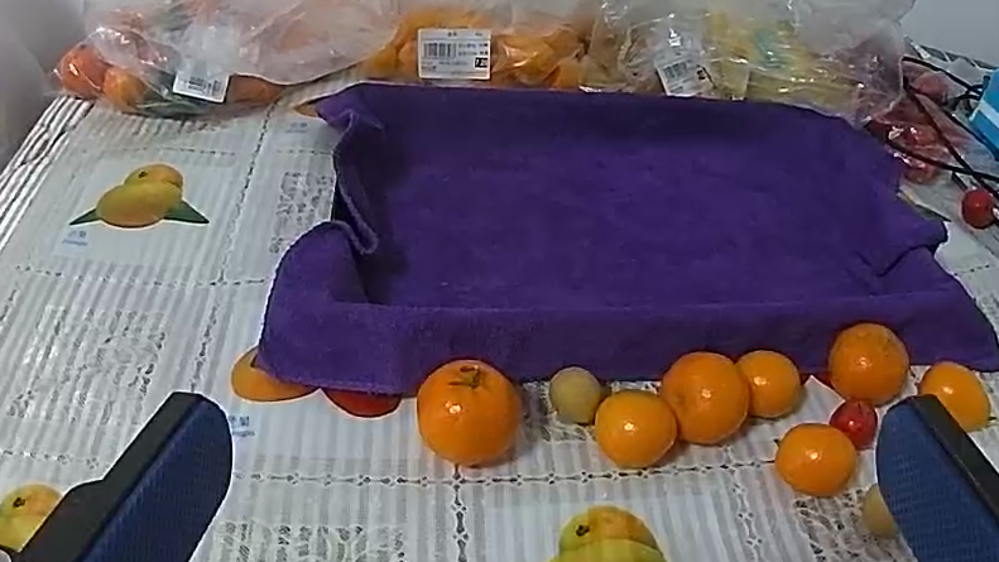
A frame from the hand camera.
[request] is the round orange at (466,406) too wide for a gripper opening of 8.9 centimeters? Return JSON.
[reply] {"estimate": false}
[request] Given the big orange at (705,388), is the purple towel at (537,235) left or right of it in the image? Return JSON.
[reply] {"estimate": "left"}
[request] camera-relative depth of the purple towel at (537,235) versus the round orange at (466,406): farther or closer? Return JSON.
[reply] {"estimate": "farther"}
